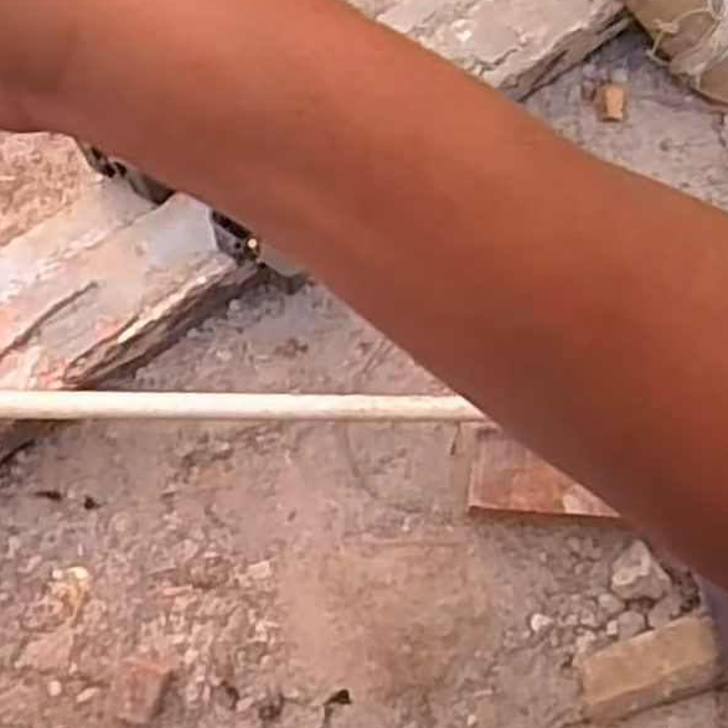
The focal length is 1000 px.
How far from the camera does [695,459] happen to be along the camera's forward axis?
0.663ft

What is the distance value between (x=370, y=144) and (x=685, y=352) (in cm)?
7.6

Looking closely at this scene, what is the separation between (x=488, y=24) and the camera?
0.721 metres

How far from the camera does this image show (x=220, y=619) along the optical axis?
0.671 metres

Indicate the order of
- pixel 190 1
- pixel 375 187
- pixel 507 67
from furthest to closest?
1. pixel 507 67
2. pixel 375 187
3. pixel 190 1

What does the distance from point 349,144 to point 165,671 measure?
1.799 ft

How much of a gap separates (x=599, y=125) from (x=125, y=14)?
680 mm

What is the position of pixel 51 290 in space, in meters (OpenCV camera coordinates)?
(-0.200, -0.050, 0.662)

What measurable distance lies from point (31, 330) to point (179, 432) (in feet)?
0.377

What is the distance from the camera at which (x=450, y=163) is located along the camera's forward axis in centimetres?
17.0

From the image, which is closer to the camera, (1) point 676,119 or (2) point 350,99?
(2) point 350,99

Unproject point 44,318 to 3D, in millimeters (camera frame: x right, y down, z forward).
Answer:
(-201, -32, 655)

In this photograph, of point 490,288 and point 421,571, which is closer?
point 490,288

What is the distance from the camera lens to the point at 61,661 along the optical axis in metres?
0.671

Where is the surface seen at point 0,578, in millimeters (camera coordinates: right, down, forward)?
(-230, 133, 688)

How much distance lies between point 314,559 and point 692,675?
0.247 meters

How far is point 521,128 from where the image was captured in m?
0.177

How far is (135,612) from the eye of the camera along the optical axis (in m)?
0.676

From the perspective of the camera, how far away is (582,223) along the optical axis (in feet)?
0.591

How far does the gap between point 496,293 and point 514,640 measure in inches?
19.99

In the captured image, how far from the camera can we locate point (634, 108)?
0.779m

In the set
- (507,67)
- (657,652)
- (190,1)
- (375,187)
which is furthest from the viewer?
(507,67)

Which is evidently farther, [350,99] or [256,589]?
[256,589]
